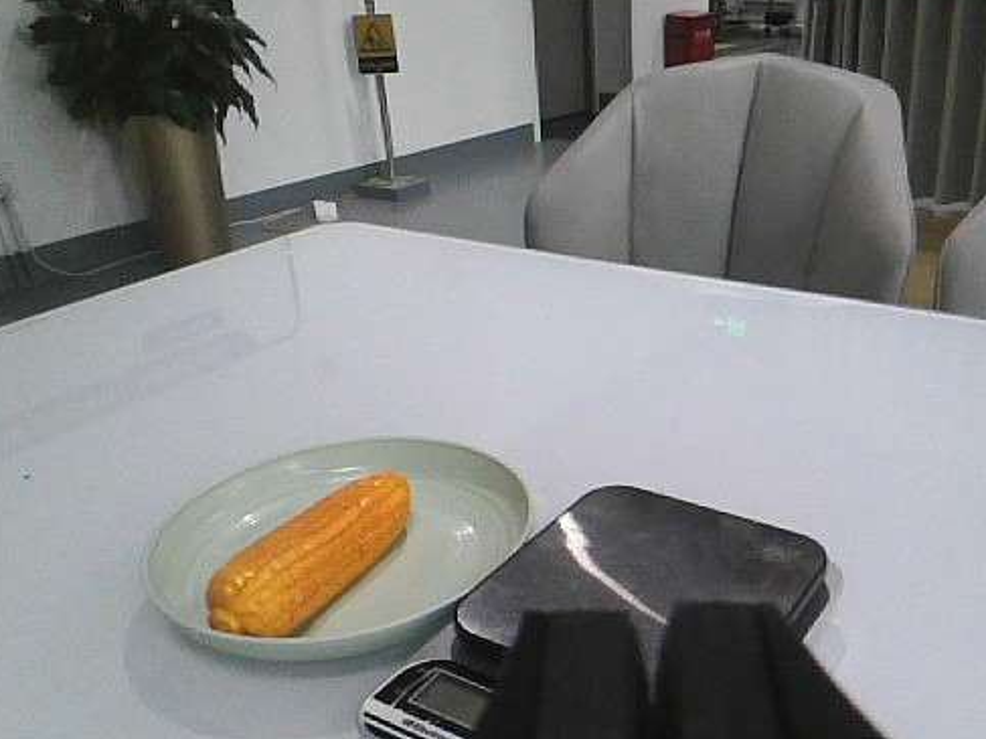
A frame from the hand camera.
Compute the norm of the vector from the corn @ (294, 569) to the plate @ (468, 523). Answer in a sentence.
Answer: It comes to 11.3 centimetres.
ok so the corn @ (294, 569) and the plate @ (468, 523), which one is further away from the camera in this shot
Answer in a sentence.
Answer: I think the plate.
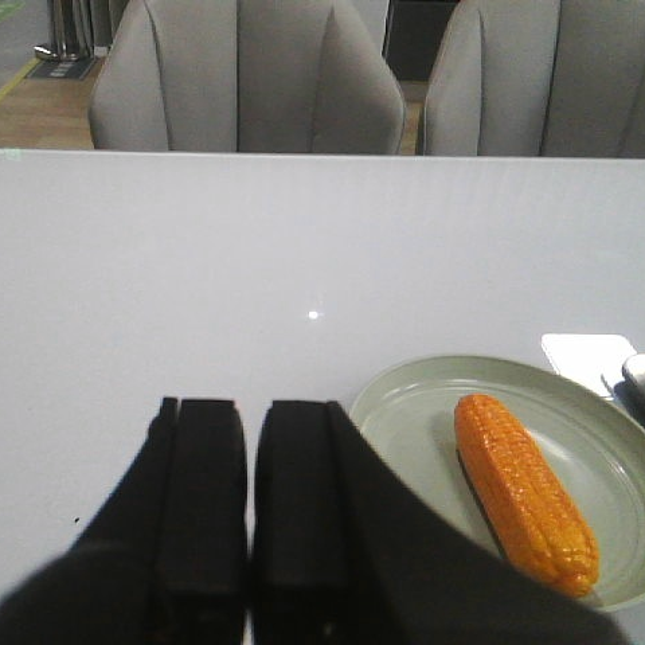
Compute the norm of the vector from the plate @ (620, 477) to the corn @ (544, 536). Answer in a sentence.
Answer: It comes to 10.8 centimetres.
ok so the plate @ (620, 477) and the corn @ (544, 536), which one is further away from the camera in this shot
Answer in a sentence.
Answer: I think the plate.
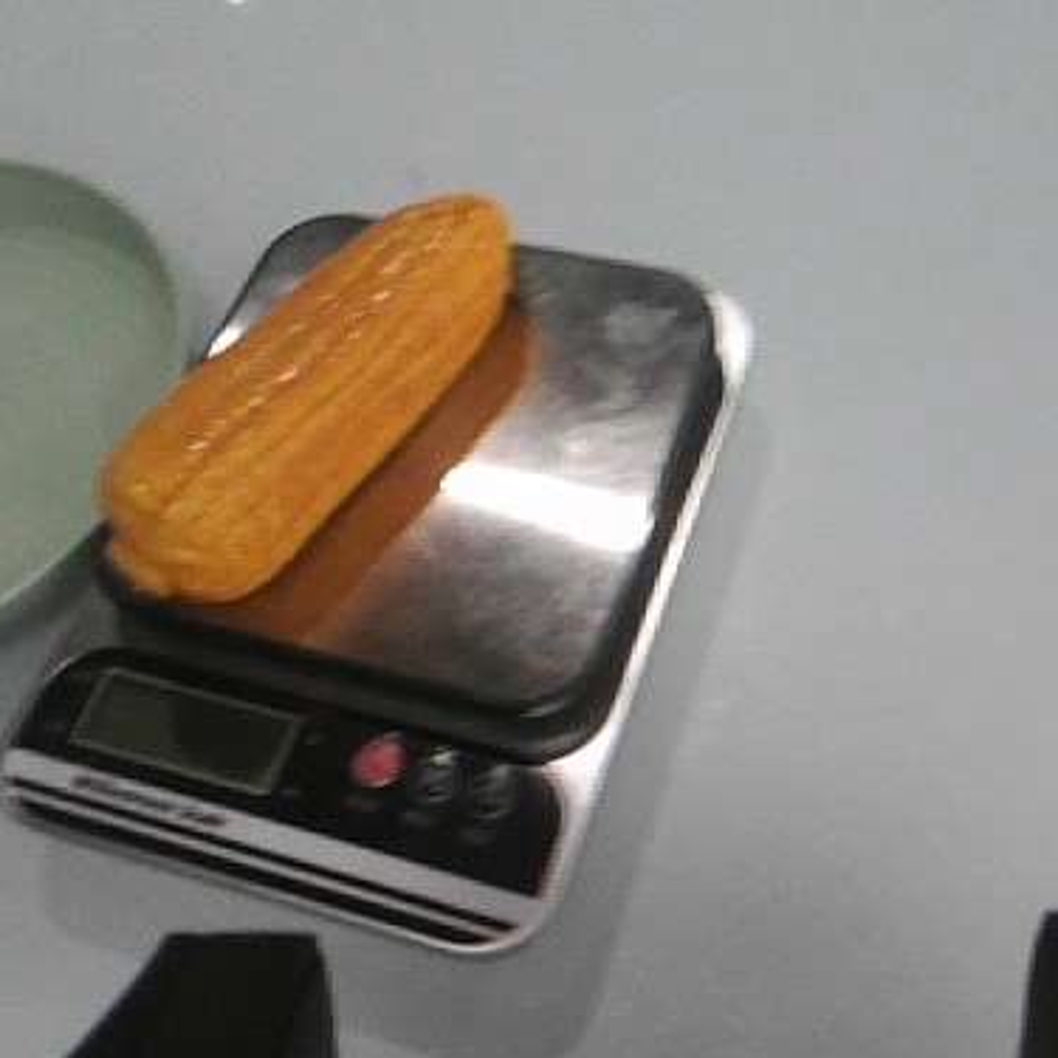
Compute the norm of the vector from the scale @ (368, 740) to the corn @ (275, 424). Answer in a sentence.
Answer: It comes to 7.8 centimetres.
